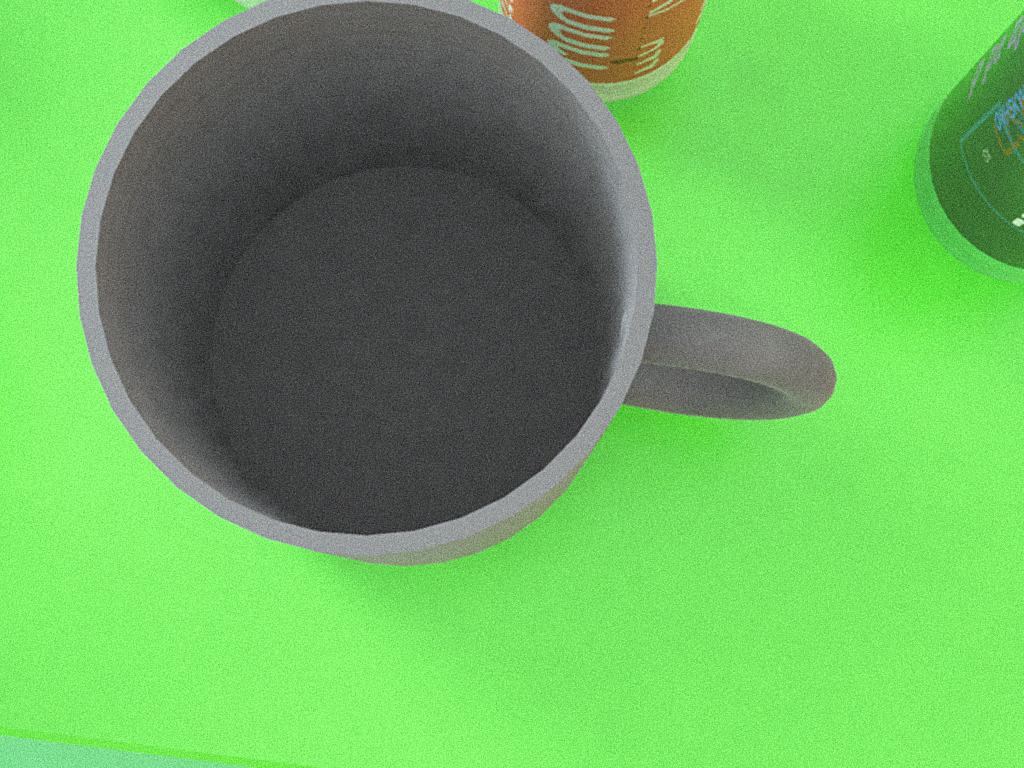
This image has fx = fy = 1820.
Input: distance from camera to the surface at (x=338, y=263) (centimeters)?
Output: 38.7 centimeters.
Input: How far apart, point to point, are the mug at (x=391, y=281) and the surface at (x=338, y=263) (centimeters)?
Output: 1.2 centimeters.
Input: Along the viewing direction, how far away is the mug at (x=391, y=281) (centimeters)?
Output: 38.7 centimeters.
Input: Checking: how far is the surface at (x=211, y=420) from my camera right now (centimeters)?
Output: 36.7 centimeters.
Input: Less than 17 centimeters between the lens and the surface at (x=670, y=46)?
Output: No.
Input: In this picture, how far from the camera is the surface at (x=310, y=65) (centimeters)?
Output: 30.8 centimeters.
